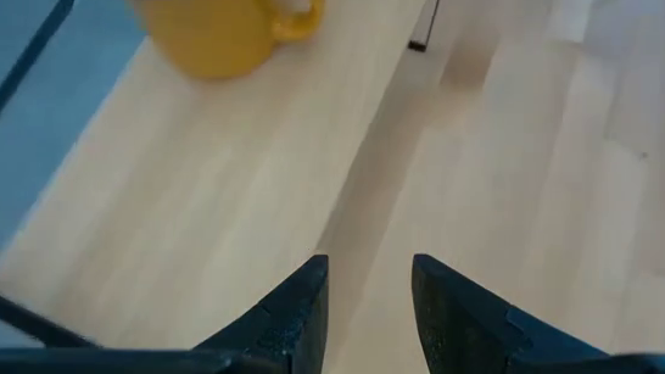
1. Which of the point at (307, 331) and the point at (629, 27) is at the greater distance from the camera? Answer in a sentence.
The point at (629, 27) is more distant.
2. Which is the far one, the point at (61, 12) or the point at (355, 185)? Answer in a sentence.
The point at (61, 12) is the farther one.
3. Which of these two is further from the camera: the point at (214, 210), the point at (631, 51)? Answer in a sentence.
The point at (631, 51) is further away.
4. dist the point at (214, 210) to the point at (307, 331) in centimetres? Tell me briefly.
21.5 cm
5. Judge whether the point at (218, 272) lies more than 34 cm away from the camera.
No
